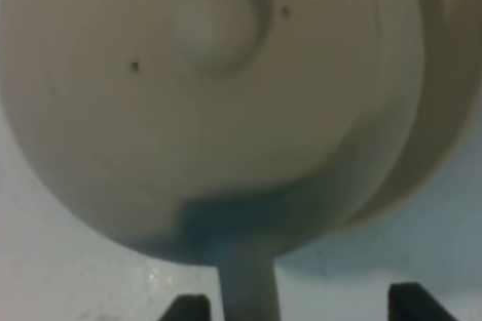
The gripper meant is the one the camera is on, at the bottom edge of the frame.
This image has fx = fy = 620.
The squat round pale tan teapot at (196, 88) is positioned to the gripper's left.
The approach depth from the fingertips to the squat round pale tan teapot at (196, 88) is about 12 mm.
